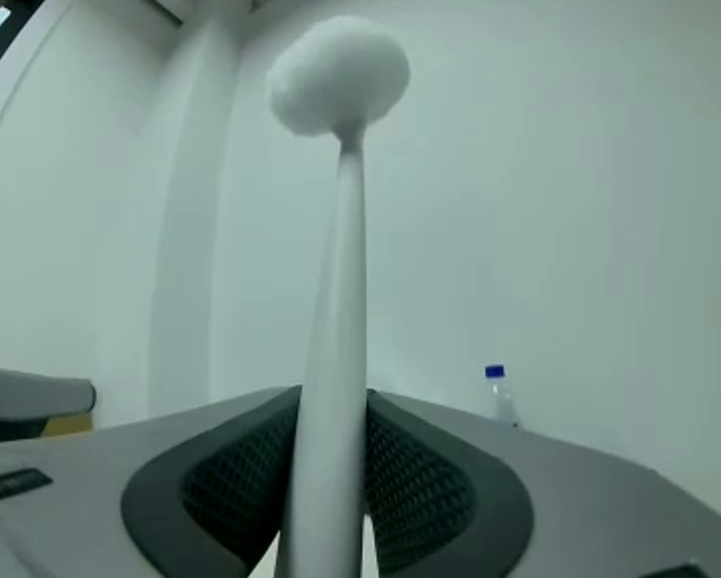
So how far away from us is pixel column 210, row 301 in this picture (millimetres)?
973 mm

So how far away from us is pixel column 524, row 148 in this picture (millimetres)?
623 mm

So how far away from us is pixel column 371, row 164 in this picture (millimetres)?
790 mm

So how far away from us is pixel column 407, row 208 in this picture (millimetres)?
732 mm

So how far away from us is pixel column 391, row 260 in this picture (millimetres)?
733 mm

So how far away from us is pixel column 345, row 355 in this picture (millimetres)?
110 mm

